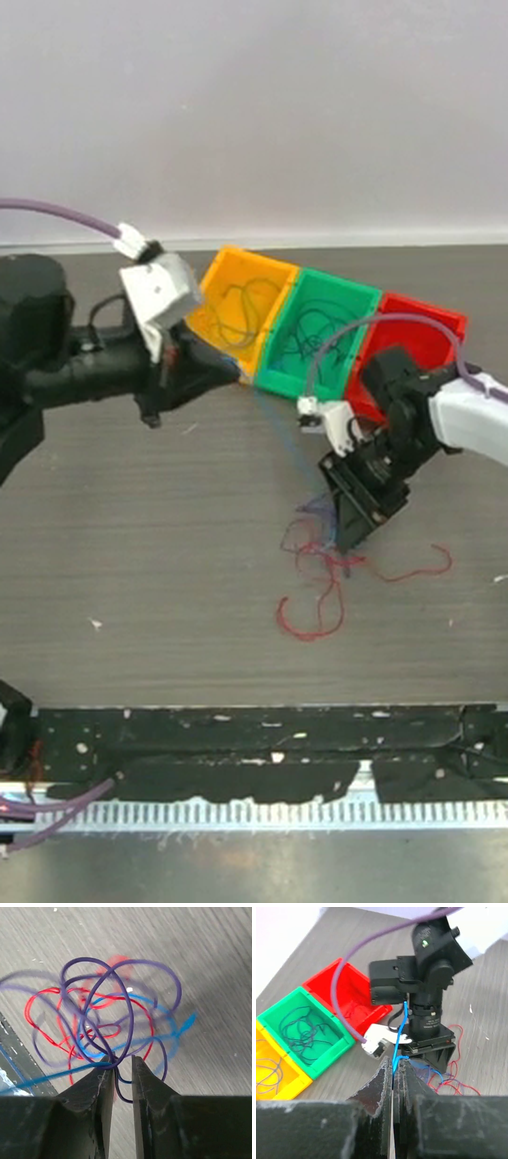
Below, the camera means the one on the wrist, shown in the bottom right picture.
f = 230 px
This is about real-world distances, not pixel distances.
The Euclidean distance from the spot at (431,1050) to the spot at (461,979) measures 0.314 metres.
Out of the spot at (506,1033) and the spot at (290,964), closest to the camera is the spot at (506,1033).
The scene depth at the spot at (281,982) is 0.665 metres.
